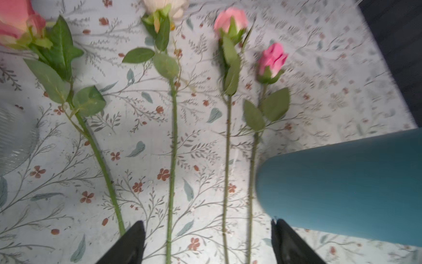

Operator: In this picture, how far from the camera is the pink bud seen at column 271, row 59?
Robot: 11.7 in
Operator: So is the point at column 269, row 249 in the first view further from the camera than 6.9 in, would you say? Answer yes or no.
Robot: Yes
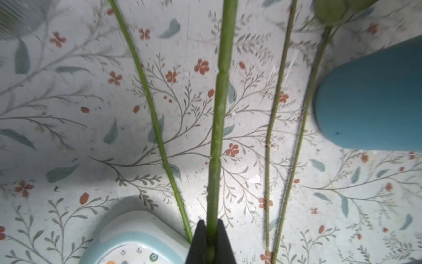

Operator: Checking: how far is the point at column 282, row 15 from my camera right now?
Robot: 8.1 in
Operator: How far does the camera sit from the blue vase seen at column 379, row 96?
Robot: 5.5 in
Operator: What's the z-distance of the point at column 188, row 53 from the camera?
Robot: 7.2 in
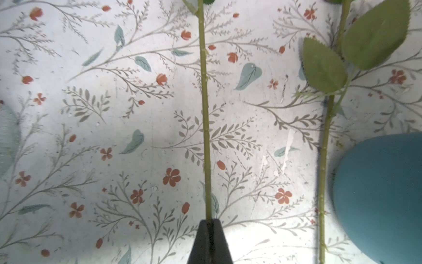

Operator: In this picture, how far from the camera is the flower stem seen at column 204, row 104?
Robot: 6.2 in
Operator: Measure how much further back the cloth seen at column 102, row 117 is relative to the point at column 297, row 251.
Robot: 0.9 in
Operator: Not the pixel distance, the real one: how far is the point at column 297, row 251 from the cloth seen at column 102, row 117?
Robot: 8.6 in
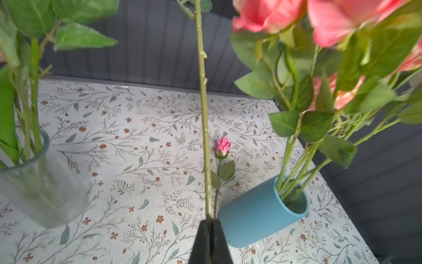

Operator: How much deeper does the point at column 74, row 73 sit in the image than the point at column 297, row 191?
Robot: 10.0 in
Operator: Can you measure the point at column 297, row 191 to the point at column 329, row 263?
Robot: 13.9 in
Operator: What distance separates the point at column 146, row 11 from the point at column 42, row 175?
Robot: 18.1 in
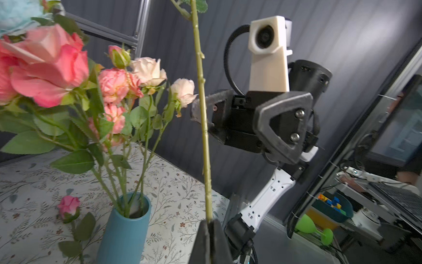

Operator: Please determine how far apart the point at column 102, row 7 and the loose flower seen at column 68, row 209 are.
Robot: 25.7 in
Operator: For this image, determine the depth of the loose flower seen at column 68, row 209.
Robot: 17.1 in
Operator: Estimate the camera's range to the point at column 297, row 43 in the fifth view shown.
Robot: 24.2 in
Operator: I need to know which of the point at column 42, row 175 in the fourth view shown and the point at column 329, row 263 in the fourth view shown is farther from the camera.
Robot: The point at column 329, row 263 in the fourth view shown
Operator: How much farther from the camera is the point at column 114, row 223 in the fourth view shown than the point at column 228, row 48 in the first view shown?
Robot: 2.3 in
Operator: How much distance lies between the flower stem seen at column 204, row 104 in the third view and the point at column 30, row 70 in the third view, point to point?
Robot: 7.5 in
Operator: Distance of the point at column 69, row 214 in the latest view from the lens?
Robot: 16.9 in
